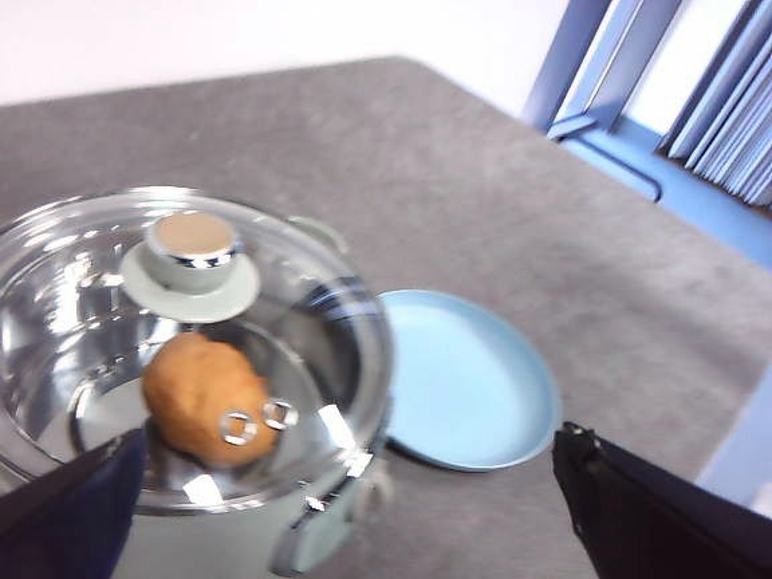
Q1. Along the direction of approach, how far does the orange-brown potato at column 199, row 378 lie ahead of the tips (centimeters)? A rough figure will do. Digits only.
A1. 21

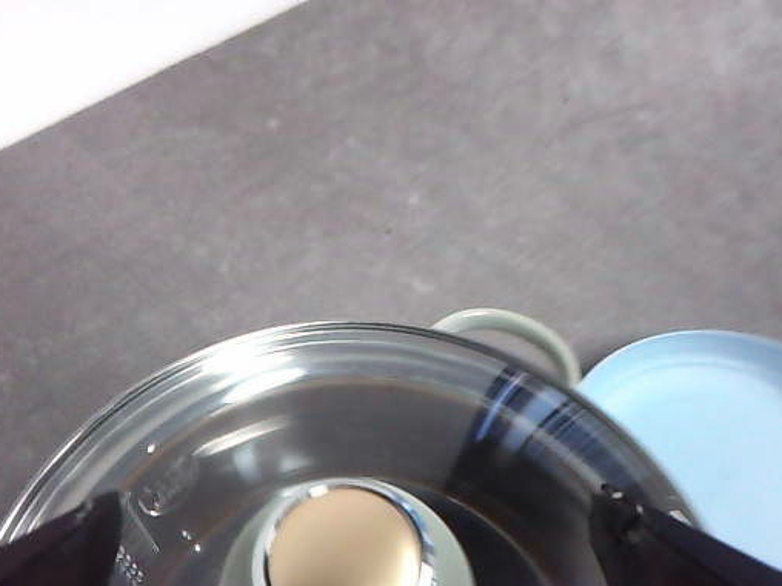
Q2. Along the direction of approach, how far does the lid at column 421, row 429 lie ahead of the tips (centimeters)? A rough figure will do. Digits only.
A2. 16

